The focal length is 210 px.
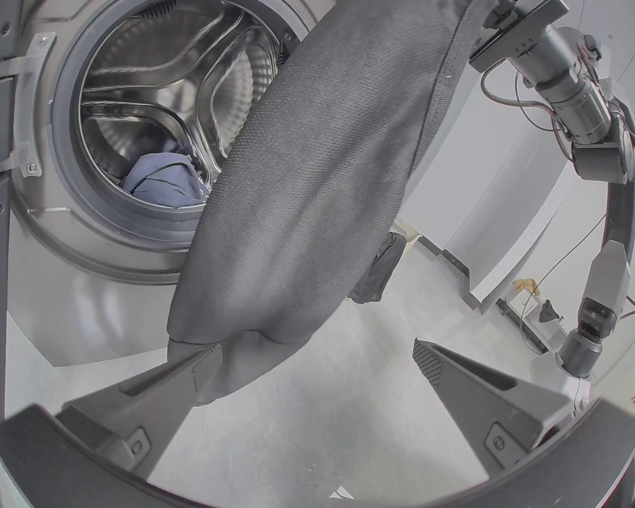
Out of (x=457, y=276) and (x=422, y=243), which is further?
(x=422, y=243)

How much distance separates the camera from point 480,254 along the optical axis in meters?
2.015

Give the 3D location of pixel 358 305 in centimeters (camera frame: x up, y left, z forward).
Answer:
(-22.0, -17.4, 85.2)

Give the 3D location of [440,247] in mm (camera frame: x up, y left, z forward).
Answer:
(63, -1446, 2195)

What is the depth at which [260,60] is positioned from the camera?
1.105ft

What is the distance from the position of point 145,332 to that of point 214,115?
1.596 feet

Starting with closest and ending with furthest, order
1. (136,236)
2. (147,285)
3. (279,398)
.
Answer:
(136,236) < (147,285) < (279,398)

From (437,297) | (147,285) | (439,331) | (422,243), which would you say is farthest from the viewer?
(422,243)

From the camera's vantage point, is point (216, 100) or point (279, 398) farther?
point (279, 398)

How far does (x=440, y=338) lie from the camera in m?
0.938

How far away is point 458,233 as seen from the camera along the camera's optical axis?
214.1 cm

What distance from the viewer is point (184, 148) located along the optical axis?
1.311 feet

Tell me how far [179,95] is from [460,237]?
2.716 metres

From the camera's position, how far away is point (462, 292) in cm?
169.4

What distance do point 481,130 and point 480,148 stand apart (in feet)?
0.652

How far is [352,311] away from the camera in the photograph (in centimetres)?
80.6

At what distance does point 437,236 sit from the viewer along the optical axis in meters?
2.191

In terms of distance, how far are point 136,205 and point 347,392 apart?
2.092 ft

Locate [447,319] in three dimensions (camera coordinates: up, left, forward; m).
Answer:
(-0.424, -0.819, 1.137)

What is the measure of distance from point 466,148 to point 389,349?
2266 mm

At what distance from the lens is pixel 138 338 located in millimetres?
295

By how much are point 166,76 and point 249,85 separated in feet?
0.640
